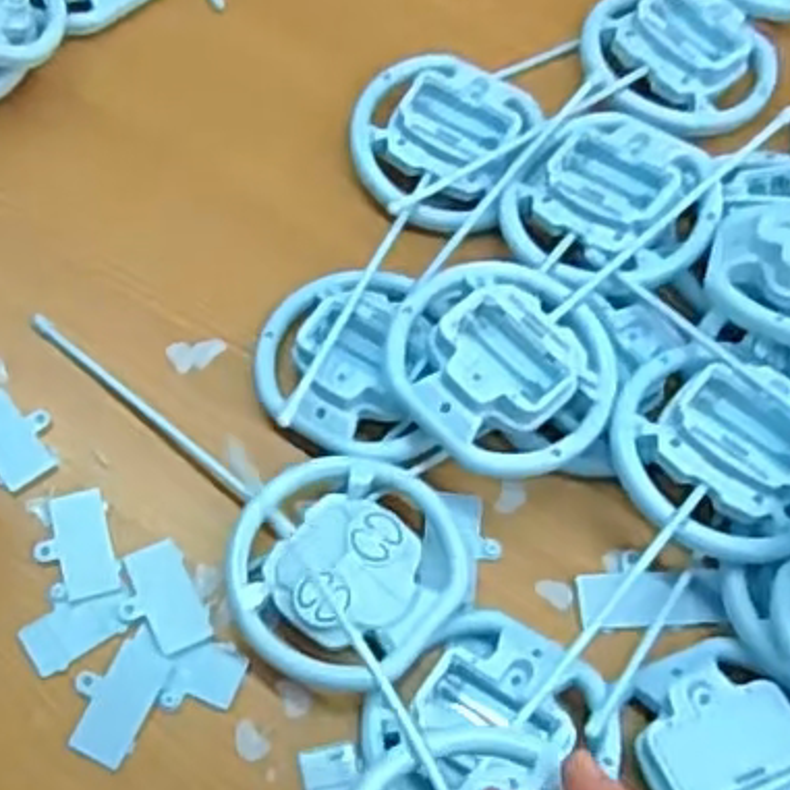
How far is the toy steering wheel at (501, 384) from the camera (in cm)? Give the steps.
Opposite edges: (386, 368), (617, 368)
Real size ~ 10.4 cm
Size in the image = 617 - 386 = 231 px
Focal length ~ 1160 px
Distance = focal length * real size / size in the image = 1160 * 10.4 / 231 = 52.2 cm
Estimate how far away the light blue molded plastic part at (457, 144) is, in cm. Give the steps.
Opposite edges: (479, 66), (383, 213)
Real size ~ 9.2 cm
Size in the image = sqrt((479 - 383)**2 + (213 - 66)**2) = 176 px
Distance = focal length * real size / size in the image = 1160 * 9.2 / 176 = 60.6 cm
